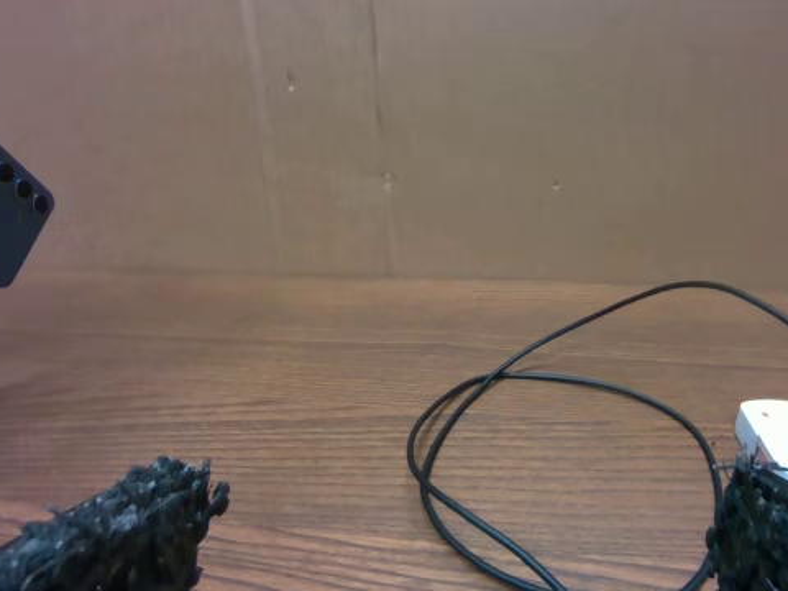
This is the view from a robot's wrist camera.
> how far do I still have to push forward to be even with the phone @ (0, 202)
24.8 cm.
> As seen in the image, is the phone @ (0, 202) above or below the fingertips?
Above.
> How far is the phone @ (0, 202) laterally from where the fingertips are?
29.2 cm left.
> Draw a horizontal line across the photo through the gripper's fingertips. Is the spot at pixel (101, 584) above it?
No.
